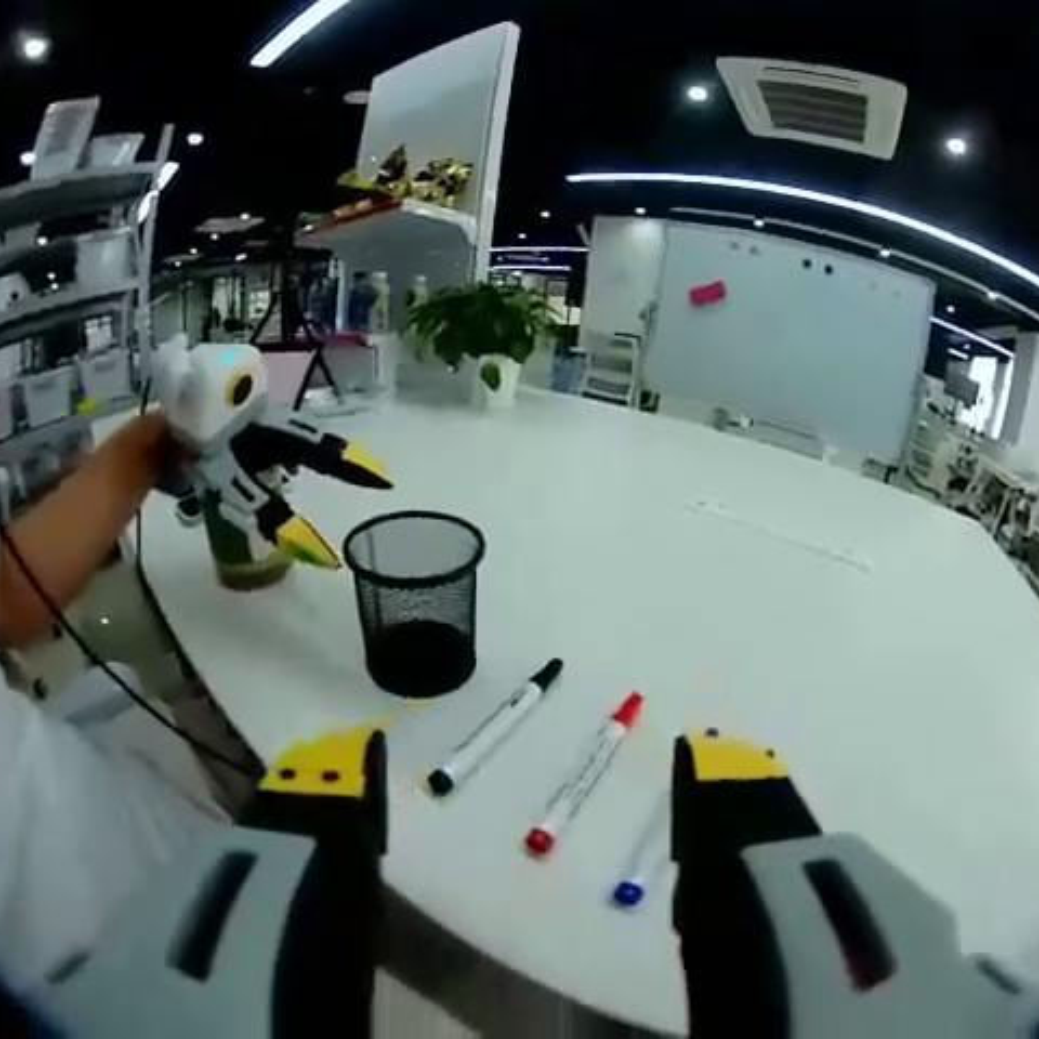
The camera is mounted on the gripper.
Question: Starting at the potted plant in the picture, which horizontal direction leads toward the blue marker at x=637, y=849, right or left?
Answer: Right

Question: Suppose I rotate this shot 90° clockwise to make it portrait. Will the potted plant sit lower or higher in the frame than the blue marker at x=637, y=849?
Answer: Higher

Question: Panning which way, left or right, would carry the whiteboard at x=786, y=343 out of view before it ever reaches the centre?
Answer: Left

